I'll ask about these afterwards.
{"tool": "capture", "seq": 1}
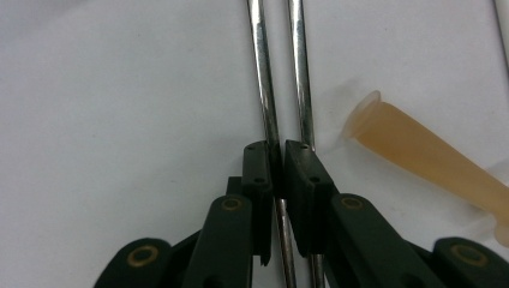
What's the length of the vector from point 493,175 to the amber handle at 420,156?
~3.8 cm

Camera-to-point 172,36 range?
~10.8 cm

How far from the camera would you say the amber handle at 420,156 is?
~10.4 cm

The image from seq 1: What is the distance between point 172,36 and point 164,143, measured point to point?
~4.5 cm

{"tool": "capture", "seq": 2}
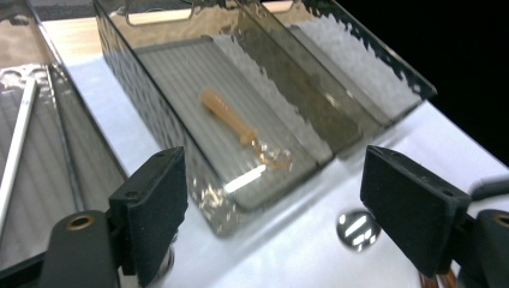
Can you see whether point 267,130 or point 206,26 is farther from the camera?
point 206,26

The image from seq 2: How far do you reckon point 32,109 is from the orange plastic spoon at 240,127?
~19.7 cm

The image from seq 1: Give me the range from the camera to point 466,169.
~10.5 cm

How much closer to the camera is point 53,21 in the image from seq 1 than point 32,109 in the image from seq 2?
12.8 cm

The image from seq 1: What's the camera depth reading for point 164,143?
~11.2 cm

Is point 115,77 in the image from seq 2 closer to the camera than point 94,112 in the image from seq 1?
nope

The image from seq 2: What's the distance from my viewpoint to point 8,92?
~24.2 cm

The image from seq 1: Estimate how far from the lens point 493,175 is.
~11.1 cm

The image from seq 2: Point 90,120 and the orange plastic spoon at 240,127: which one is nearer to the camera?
point 90,120

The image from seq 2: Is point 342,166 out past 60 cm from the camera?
nope

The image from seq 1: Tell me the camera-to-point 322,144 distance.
~11.2 cm

